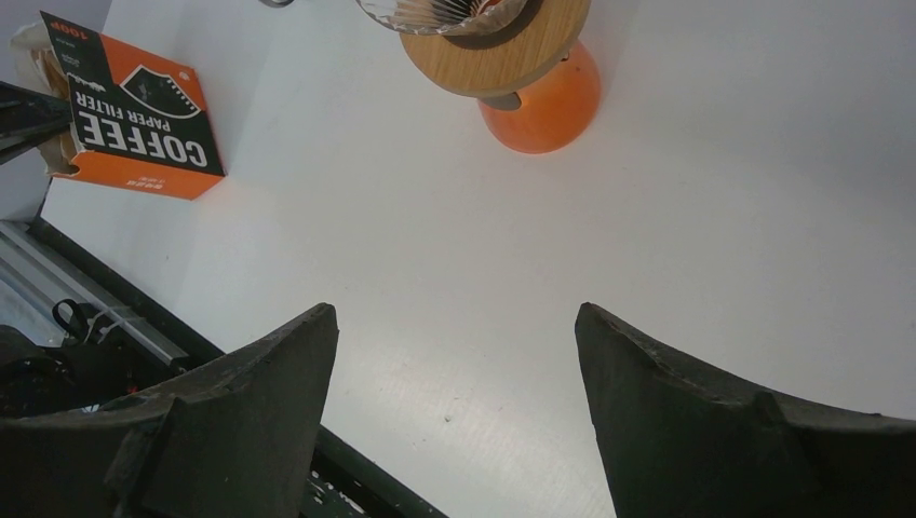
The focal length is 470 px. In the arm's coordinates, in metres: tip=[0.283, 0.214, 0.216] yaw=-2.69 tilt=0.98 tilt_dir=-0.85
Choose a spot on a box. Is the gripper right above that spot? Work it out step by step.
Box: at (138, 146)
Going straight down, the gripper lands at: (563, 292)
Error right in the picture: about -0.345 m
Error up in the picture: about 0.124 m
Picture right, in the arm's axes = (cos(yaw), sin(yaw)) = (cos(-2.69), sin(-2.69)) = (-0.900, -0.436)
Picture up, in the arm's axes = (-sin(yaw), cos(yaw)) = (0.436, -0.900)
Move = error right * picture right + error up * picture up = -0.345 * (-0.900, -0.436) + 0.124 * (0.436, -0.900) = (0.365, 0.039) m
Target = tip + move = (0.283, 0.214) + (0.365, 0.039) = (0.648, 0.253) m
Distance to move = sqrt(0.365^2 + 0.039^2) = 0.367 m
Lined up (within 0.02 m)? 0.367 >= 0.02, so no
